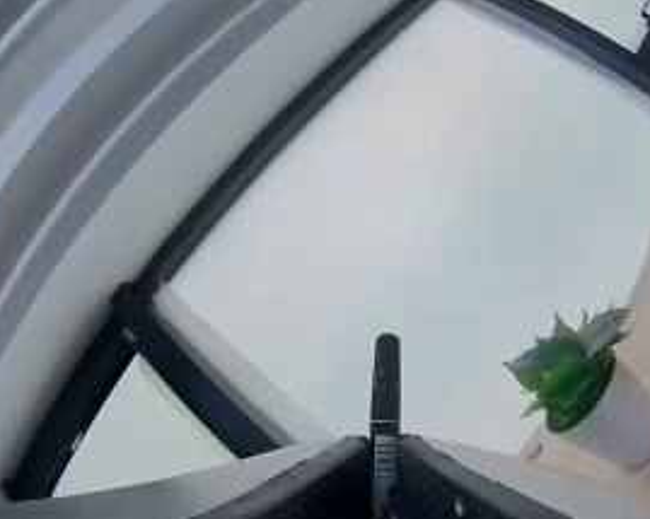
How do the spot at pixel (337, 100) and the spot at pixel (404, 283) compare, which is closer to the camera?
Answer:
spot at pixel (404, 283)
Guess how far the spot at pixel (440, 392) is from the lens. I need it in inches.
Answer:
34.7
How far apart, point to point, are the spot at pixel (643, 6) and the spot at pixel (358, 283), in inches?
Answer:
67.9
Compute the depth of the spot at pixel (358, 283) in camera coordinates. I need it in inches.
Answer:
39.7
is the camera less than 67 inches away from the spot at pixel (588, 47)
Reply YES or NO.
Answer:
YES
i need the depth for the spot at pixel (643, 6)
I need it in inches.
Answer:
40.3
